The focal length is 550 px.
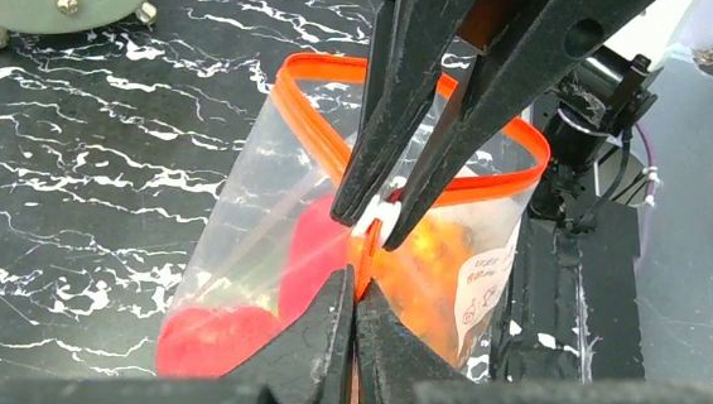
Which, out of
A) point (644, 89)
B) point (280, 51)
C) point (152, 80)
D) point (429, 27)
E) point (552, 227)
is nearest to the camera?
point (429, 27)

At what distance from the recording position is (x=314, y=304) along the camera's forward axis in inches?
4.60

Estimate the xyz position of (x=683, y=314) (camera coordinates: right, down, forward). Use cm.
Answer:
(30.1, 10.4, 49.3)

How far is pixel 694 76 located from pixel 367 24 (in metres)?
0.447

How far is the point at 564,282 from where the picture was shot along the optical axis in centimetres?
49.9

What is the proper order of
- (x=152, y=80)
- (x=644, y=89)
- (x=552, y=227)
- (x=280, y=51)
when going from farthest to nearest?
(x=280, y=51), (x=152, y=80), (x=552, y=227), (x=644, y=89)

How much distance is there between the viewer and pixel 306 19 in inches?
27.03

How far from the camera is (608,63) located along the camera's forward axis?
0.480 m

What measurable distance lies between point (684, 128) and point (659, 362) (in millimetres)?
334

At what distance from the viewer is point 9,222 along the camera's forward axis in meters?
0.459

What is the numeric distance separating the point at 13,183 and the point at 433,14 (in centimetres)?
47.8

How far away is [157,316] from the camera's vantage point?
425mm

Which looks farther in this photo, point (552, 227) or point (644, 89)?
point (552, 227)

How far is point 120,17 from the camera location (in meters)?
0.599

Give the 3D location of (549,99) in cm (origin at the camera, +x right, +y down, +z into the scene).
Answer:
(22.8, -12.1, 64.4)

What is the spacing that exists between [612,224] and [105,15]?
0.572 meters

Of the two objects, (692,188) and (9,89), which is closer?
(9,89)

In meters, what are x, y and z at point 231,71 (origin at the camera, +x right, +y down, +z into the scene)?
(-0.138, -0.144, 0.611)

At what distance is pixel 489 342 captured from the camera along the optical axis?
17.74 inches

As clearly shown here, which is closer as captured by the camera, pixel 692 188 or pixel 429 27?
pixel 429 27

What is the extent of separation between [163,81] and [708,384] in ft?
1.953

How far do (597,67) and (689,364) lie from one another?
27.1 centimetres

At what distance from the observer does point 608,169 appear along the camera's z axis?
592mm
